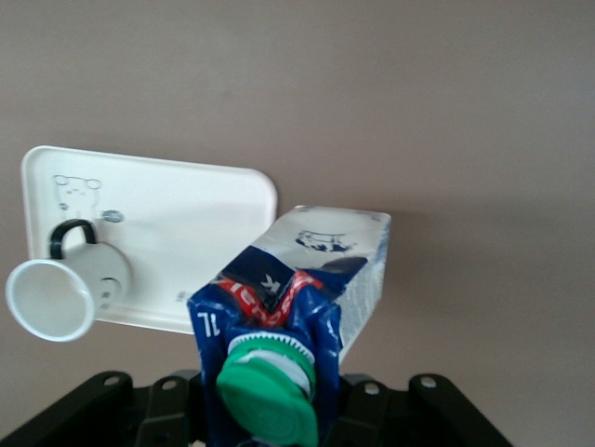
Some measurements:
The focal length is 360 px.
The camera sees point (x=8, y=223) at a depth of 45.5 centimetres.
The straight-line distance between point (x=8, y=223) and point (x=460, y=414) is 55.3 centimetres.
Ranking point (x=554, y=385) and point (x=228, y=380) by depth, the farther comes out as point (x=554, y=385).
From the lens, point (x=312, y=371) is about 10.9 centimetres away.
A string stretched from point (x=228, y=380) to point (x=312, y=371) would measure 2.5 centimetres.
Relative to the camera, point (x=572, y=207) sits at a depth of 39.6 centimetres.
